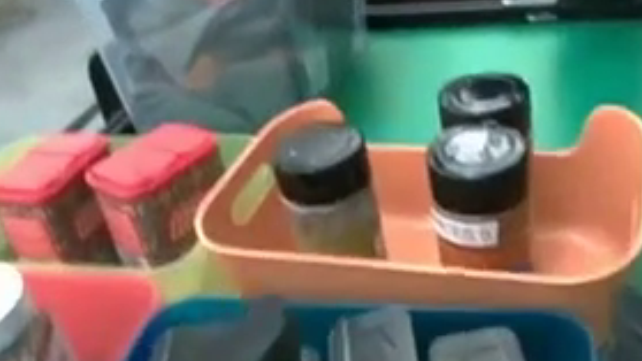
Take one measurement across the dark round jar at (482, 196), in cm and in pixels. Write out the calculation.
True size ≈ 4.0 cm
Edge pixels: (434, 198), (528, 196)
Size in pixels = sqrt((528 - 434)^2 + (198 - 196)^2) = 94 px
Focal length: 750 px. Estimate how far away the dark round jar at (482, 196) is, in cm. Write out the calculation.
Depth = focal length * true size / size in pixels = 750 * 4.0 / 94 = 31.9 cm
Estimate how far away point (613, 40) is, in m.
0.656
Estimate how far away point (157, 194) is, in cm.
39.5
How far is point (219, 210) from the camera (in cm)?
37.8
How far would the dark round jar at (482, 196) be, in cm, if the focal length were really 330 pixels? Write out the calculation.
Depth = focal length * true size / size in pixels = 330 * 4.0 / 94 = 14.0 cm
